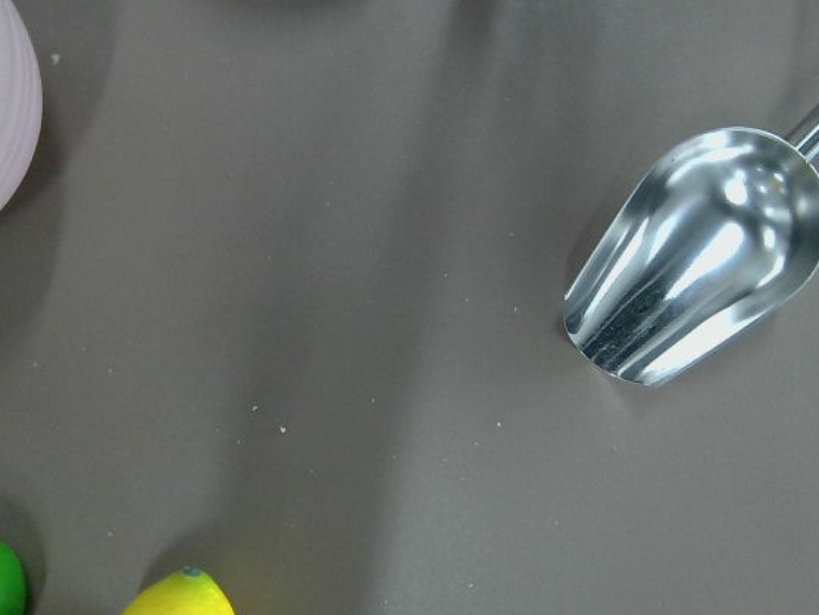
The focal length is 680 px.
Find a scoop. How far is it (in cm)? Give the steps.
Position in the image: (716, 237)
Opposite edges: (719, 130), (813, 270)
Size in the image = sqrt((813 - 719)**2 + (270 - 130)**2) = 169 px
True size ~ 8.7 cm
Depth = focal length * true size / size in the image = 680 * 8.7 / 169 = 35.0 cm
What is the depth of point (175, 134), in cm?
38.2
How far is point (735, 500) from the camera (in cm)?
36.9
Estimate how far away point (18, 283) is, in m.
0.37
